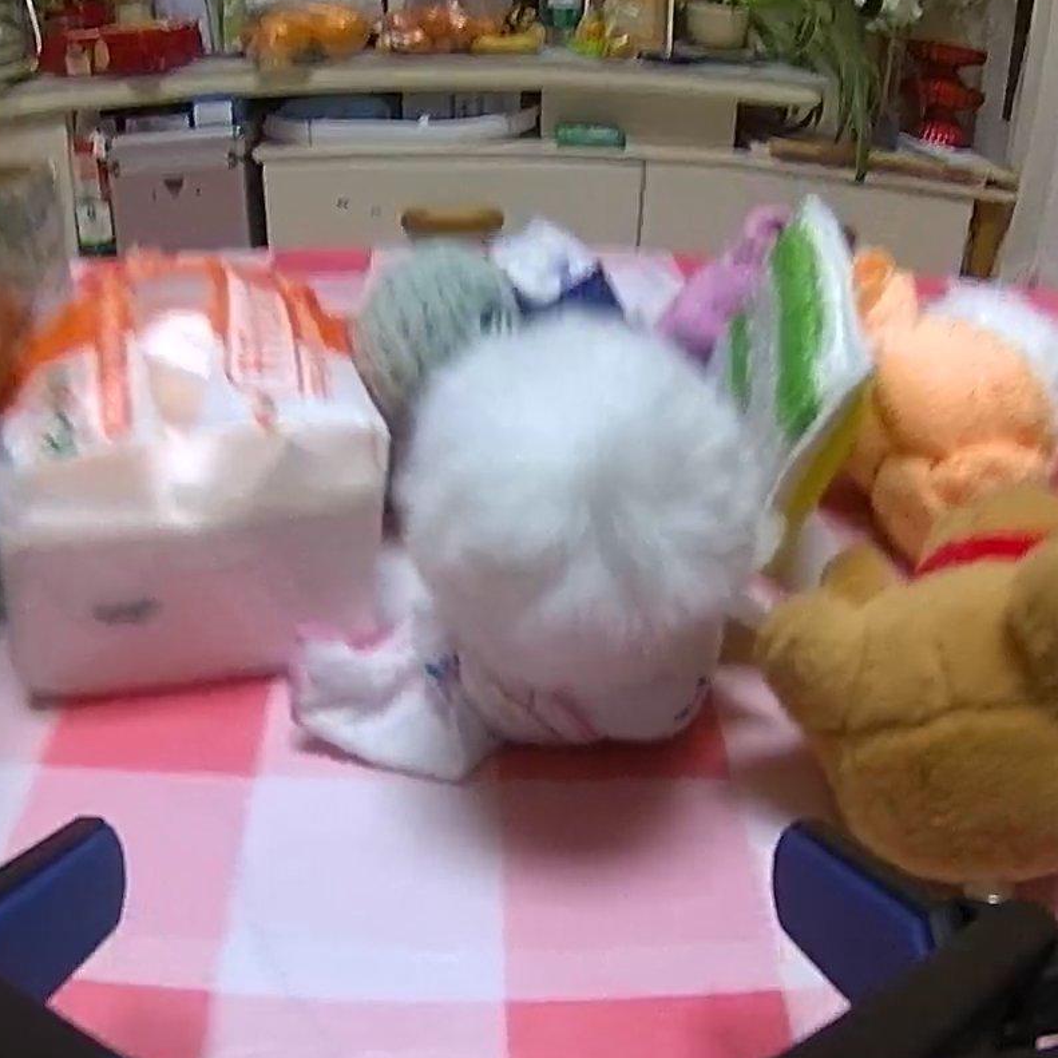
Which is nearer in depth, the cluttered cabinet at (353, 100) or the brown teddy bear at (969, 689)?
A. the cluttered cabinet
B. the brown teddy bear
B
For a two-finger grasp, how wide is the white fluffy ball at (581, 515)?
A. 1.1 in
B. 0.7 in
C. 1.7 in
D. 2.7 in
D
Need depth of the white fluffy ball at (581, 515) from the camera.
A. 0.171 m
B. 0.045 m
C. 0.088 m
A
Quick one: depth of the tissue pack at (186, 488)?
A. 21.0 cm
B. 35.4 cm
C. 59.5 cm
A
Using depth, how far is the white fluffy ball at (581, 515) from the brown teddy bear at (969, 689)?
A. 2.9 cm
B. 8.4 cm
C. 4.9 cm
B
